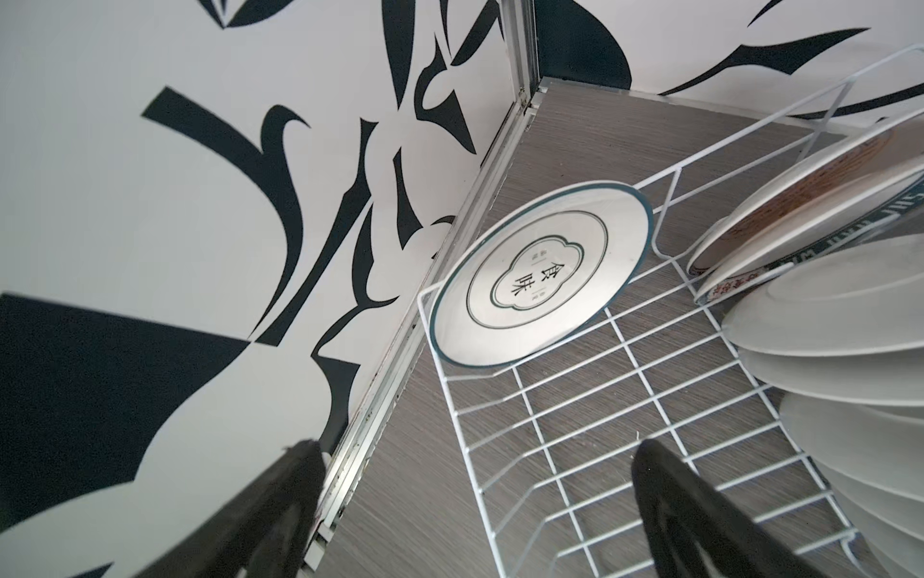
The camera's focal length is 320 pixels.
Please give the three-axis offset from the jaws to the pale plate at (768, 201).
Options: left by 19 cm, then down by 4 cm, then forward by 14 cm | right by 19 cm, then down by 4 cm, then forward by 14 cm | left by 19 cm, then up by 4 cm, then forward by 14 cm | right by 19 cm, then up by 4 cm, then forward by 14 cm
right by 19 cm, then up by 4 cm, then forward by 14 cm
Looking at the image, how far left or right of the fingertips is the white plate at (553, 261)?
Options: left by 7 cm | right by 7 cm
right by 7 cm
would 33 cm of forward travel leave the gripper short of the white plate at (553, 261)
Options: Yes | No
No
